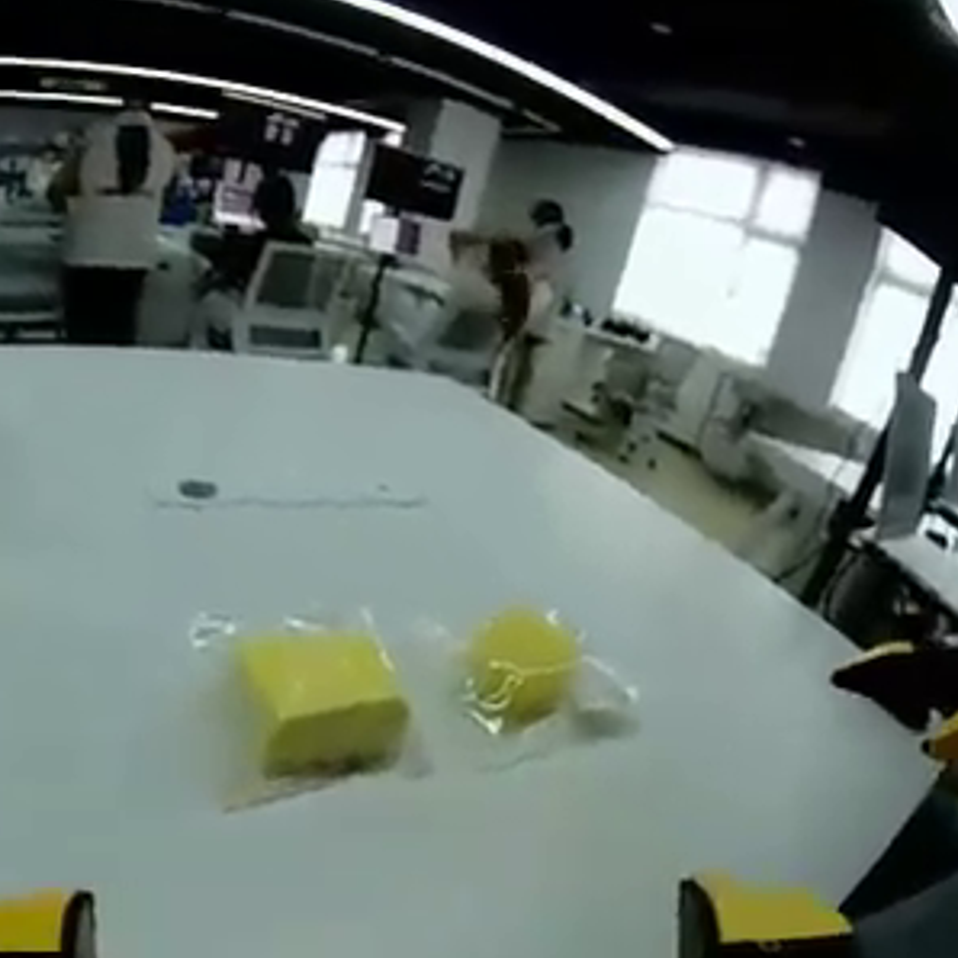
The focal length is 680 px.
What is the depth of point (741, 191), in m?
4.379
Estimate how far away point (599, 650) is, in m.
0.563
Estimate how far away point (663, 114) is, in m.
4.374
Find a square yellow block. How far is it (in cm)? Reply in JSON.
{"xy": [323, 689], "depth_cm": 37.1}
